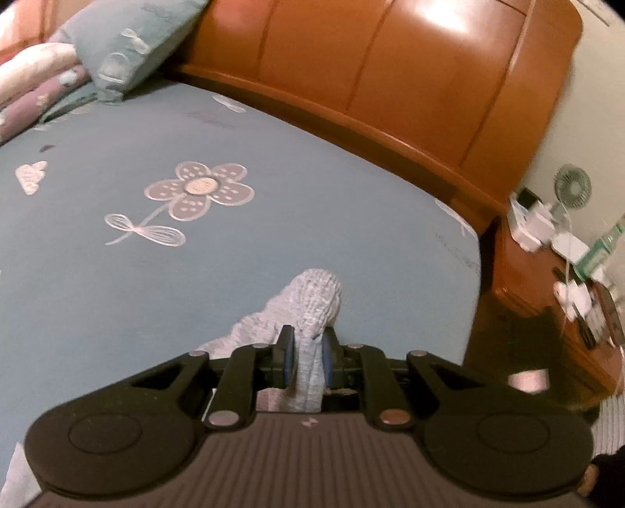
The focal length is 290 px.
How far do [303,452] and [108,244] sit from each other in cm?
35.7

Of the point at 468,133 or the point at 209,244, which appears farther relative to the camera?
the point at 468,133

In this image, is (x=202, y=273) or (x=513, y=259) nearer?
(x=202, y=273)

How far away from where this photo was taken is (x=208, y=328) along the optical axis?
0.883 ft

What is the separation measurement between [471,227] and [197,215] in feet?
1.598

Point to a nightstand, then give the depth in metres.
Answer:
(547, 281), 0.435 metres

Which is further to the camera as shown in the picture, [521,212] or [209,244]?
[521,212]

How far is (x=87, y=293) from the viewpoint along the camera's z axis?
0.251 metres

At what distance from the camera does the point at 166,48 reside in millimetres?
556

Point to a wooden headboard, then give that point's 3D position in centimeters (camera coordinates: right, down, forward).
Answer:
(391, 98), at (15.9, -32.6, 49.6)

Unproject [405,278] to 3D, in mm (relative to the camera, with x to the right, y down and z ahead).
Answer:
(126, 20, 374)

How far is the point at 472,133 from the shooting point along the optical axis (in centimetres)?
45.7

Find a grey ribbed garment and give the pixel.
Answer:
(316, 297)

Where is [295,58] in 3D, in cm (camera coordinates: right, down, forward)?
(-3.5, -45.5, 53.3)

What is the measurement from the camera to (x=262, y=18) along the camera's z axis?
49.8 cm

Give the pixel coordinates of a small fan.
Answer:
(572, 186)

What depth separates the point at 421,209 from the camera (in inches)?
19.51

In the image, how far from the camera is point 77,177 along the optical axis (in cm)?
35.7

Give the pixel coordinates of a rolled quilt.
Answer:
(35, 78)

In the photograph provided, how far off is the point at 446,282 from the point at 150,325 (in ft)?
1.240

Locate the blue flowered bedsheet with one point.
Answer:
(274, 188)

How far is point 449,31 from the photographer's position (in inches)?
14.75

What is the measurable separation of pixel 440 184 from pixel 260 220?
0.371 m
